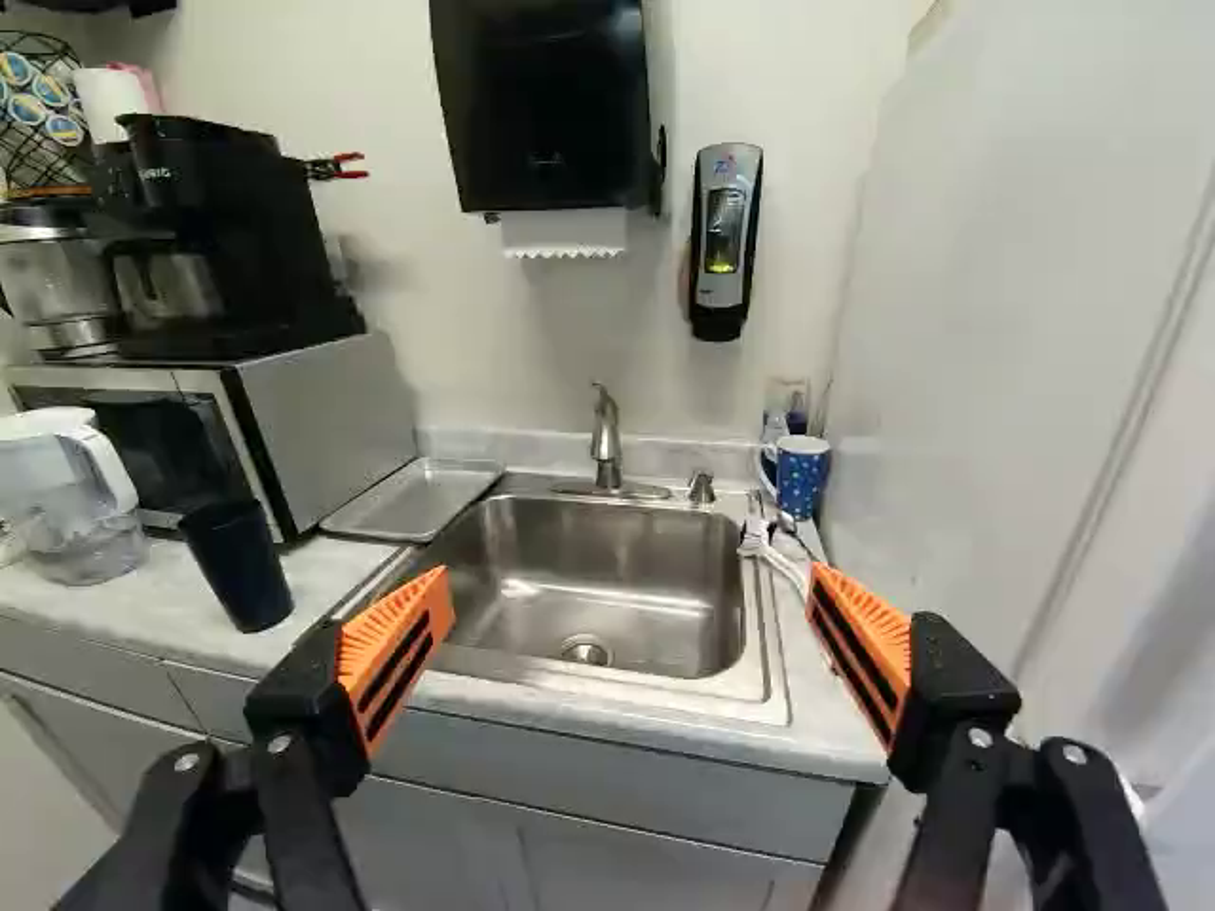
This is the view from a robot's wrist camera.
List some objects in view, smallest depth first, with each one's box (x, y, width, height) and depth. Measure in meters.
black cup: [178, 499, 114, 133]; 0.553 m
black paper towel dispenser: [431, 0, 230, 213]; 0.591 m
soap dispenser: [687, 142, 76, 200]; 0.689 m
white dish brush: [737, 514, 72, 90]; 0.718 m
black coffee maker: [91, 114, 275, 247]; 0.724 m
silver microwave: [4, 332, 414, 209]; 0.769 m
blue mug: [775, 435, 55, 85]; 0.779 m
silver faucet: [552, 381, 120, 118]; 0.917 m
silver faucet: [687, 467, 31, 38]; 0.918 m
metal tray: [321, 457, 182, 86]; 0.933 m
stainless steel sink: [338, 474, 448, 247]; 0.967 m

